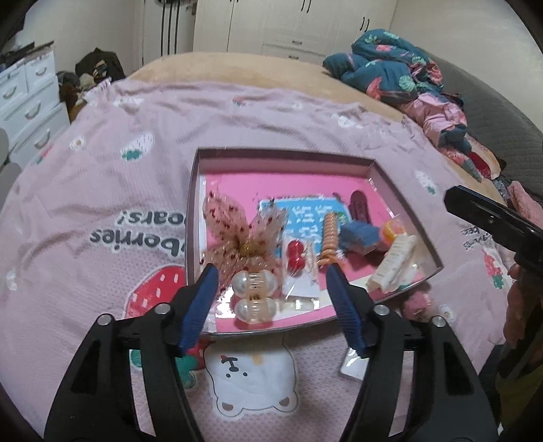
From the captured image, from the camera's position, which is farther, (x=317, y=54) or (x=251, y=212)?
(x=317, y=54)

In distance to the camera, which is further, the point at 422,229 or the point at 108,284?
the point at 422,229

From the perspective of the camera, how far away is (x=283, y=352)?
16.1 cm

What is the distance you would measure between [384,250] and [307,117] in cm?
35.9

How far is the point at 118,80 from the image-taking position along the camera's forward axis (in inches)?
46.50

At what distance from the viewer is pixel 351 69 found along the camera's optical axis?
972mm

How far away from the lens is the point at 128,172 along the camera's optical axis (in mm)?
244

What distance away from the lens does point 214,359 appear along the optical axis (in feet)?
0.475

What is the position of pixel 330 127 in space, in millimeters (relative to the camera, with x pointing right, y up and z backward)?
(136, 213, -436)

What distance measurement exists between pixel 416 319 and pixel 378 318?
19.0cm

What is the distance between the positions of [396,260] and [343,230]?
7.3 cm

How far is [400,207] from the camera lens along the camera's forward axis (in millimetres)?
295

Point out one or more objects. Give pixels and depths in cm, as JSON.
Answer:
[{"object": "bow", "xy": [242, 234], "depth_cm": 19.3}]

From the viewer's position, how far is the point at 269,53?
1.909m

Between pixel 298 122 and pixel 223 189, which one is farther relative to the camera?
pixel 298 122

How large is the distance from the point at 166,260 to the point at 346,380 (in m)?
0.211

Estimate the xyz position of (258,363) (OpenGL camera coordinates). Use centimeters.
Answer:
(-1.1, -12.1, -15.0)

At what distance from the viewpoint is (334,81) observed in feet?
3.223
